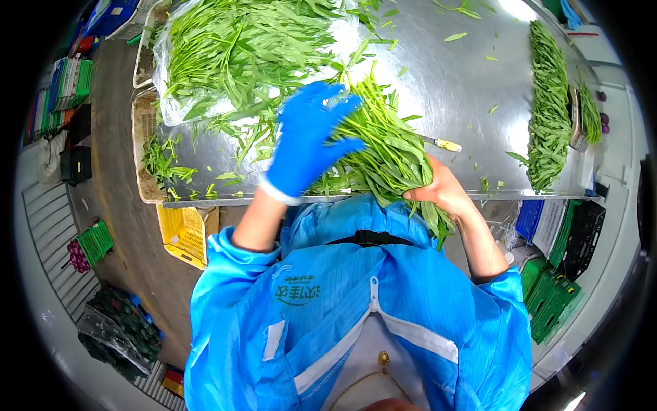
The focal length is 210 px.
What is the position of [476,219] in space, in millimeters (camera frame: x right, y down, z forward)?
(238, 21, 290)

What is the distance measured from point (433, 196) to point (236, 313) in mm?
318

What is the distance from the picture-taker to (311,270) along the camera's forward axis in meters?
0.24

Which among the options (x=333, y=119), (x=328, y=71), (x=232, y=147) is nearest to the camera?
(x=333, y=119)

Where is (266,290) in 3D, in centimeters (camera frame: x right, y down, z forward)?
(-8.9, 11.1, 25.7)

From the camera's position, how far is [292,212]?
0.70 m

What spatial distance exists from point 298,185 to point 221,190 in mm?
434

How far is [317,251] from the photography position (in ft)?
0.89

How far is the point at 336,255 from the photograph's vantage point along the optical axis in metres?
0.26

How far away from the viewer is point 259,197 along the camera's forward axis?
0.916 feet

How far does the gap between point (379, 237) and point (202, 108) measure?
1.836 ft

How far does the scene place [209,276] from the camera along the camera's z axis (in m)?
0.27

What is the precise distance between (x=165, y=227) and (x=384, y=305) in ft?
4.88

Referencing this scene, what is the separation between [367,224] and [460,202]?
0.16 m

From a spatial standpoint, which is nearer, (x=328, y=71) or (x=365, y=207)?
(x=365, y=207)

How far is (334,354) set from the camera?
14.6 centimetres

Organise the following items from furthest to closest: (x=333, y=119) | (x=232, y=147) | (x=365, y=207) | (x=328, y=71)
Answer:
(x=232, y=147), (x=328, y=71), (x=365, y=207), (x=333, y=119)

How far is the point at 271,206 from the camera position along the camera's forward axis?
0.28m

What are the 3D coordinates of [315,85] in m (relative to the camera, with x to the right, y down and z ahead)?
(-0.043, -0.303, 0.461)

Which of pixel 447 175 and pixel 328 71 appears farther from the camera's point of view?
pixel 328 71

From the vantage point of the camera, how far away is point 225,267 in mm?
271

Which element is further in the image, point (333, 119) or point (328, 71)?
point (328, 71)

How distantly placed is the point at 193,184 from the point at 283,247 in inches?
14.51
